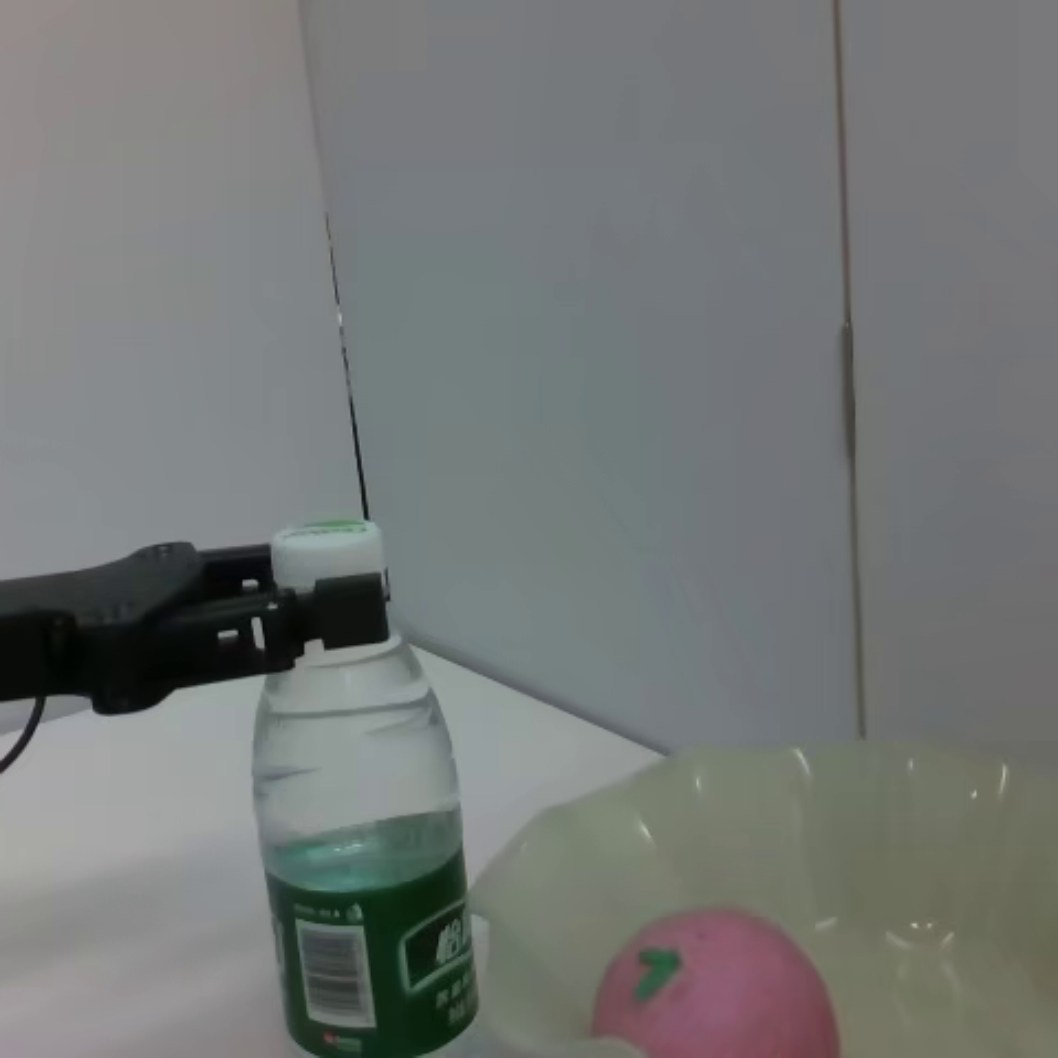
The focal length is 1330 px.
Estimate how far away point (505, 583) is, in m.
0.726
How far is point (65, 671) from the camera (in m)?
0.366
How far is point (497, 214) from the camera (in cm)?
65.5
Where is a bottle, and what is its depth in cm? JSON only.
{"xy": [358, 862], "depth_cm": 36.8}
